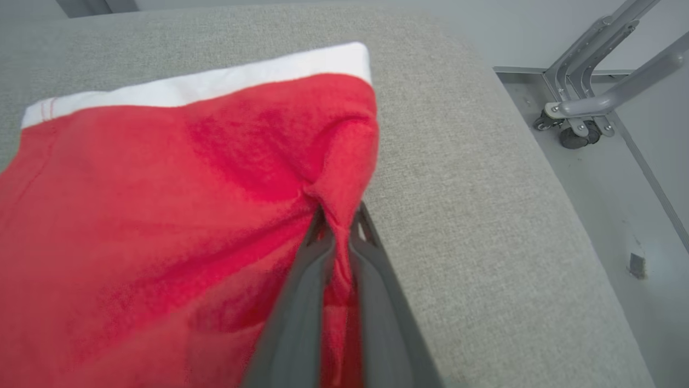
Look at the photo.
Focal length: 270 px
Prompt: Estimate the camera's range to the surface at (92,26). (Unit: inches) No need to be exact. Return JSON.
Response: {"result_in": 7}

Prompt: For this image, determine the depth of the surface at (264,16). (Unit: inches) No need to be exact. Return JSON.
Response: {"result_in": 8}

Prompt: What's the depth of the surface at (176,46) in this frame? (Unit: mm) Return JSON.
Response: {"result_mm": 169}

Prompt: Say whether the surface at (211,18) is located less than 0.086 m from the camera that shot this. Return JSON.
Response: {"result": false}

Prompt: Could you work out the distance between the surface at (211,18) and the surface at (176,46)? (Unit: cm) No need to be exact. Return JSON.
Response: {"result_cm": 4}

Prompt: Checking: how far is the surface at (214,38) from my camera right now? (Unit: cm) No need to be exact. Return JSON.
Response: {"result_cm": 18}

